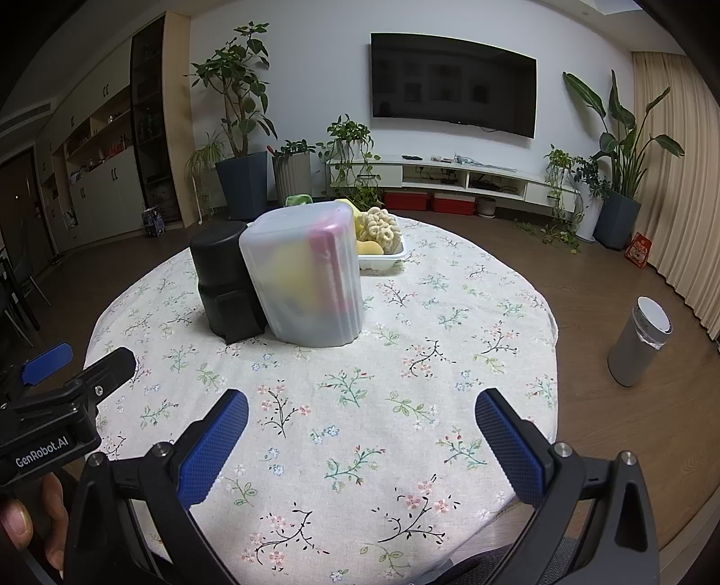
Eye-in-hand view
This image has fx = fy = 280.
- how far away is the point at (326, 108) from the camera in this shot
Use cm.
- It's 170.3 cm away.
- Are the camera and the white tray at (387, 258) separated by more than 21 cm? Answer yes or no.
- Yes
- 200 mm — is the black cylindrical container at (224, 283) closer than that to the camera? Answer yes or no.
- No
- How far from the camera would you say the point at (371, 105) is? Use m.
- About 1.686 m from the camera.
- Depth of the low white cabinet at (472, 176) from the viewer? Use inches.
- 72.5 in, roughly.
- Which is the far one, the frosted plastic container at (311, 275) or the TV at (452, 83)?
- The TV is more distant.
